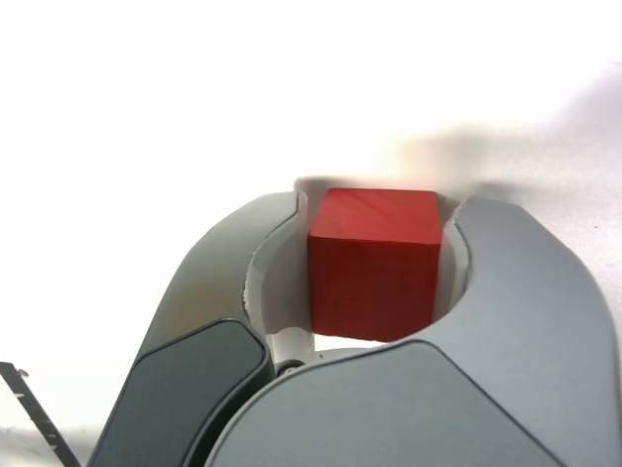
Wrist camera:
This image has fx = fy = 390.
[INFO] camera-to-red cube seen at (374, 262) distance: 11.5 centimeters
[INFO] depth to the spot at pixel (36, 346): 24.8 centimeters
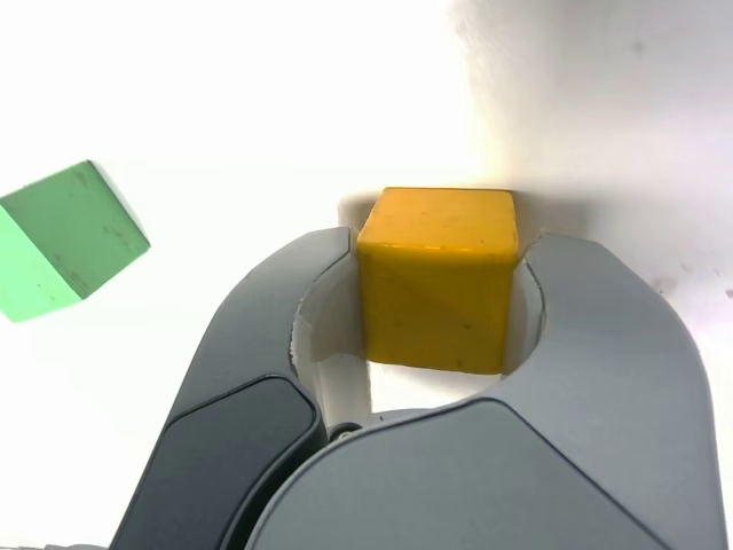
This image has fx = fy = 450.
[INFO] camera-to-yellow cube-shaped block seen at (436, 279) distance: 10.9 centimeters
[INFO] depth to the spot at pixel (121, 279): 19.5 centimeters
